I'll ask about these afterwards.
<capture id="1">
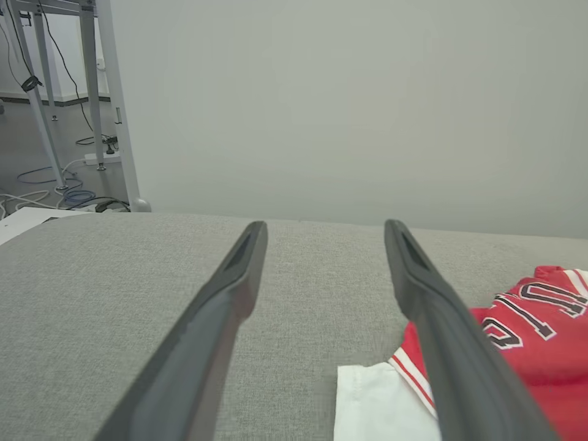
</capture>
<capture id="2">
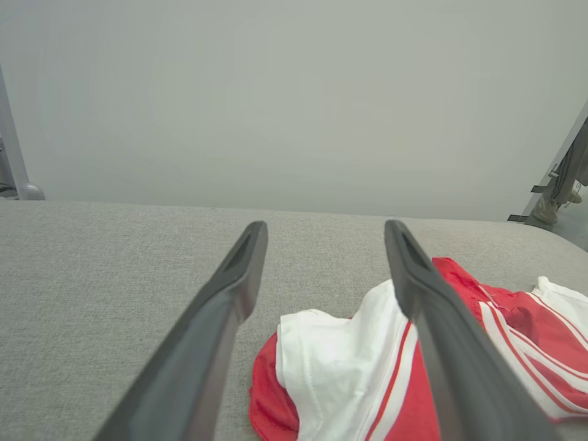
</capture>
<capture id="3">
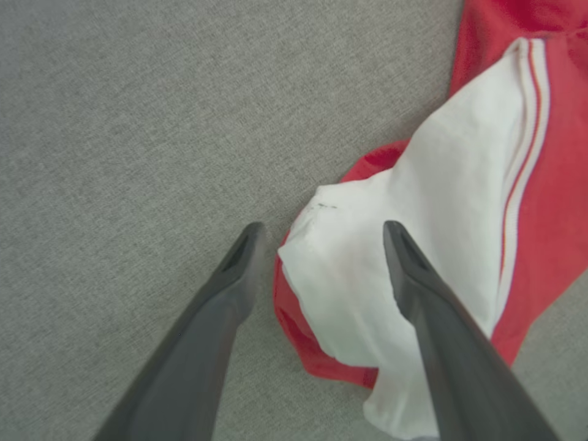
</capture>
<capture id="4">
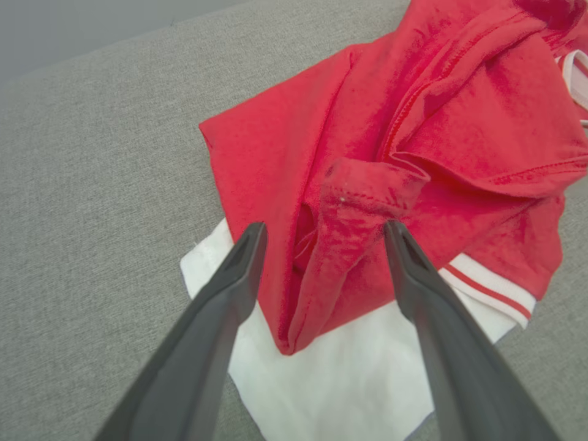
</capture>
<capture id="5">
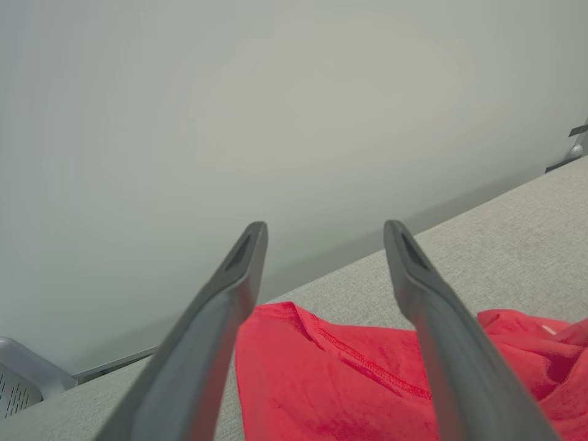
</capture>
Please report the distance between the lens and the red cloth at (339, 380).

23.9 cm

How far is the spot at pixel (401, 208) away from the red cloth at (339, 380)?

36.7 cm

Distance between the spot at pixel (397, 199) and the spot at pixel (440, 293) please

47.3 cm

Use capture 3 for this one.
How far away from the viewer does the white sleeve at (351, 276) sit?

11.4 cm

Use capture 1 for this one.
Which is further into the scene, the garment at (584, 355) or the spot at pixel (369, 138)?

The spot at pixel (369, 138)

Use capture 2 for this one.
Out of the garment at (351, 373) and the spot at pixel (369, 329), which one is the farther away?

The spot at pixel (369, 329)

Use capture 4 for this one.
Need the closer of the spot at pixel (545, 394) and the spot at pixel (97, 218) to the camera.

The spot at pixel (545, 394)

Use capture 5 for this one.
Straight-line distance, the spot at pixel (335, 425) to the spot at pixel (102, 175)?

36.7 cm

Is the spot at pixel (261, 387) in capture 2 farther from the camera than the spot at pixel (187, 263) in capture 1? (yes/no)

No

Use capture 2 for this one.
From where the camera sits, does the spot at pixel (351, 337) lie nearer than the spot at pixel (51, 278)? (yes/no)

Yes

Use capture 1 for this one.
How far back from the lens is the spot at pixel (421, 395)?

22.1 cm

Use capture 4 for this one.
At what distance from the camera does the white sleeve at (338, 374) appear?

14.1 cm

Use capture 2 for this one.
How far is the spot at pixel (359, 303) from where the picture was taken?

29.4 cm

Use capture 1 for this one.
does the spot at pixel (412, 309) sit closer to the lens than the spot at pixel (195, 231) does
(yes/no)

Yes

